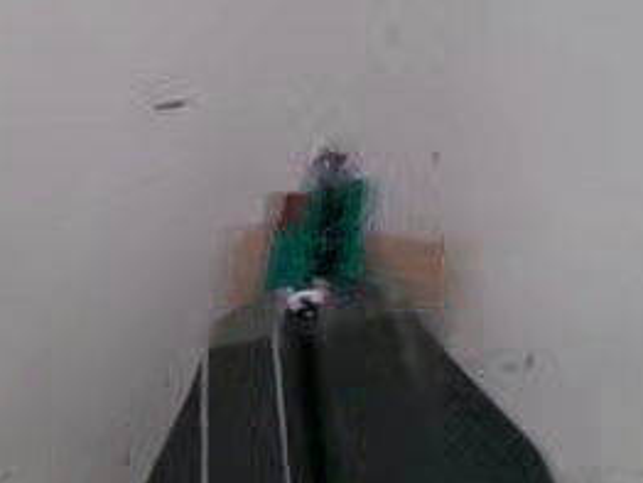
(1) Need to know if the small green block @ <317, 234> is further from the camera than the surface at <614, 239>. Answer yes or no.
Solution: no
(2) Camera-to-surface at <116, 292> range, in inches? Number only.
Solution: 4.3
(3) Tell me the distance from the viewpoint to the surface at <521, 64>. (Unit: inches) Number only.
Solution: 5.2
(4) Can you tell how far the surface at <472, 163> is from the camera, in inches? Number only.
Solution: 4.8
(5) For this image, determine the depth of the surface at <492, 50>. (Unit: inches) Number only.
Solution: 5.3
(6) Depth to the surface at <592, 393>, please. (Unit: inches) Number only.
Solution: 4.1
